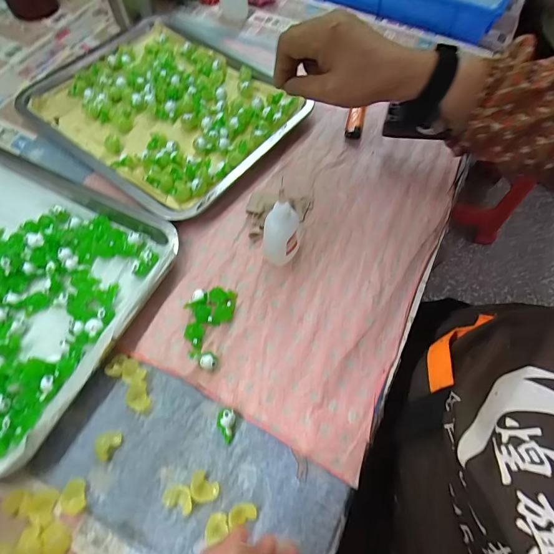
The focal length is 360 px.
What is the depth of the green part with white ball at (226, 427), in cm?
29.4
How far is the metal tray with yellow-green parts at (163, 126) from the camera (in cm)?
44.4
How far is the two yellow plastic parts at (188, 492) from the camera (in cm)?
27.3
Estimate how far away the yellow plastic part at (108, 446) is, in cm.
28.8
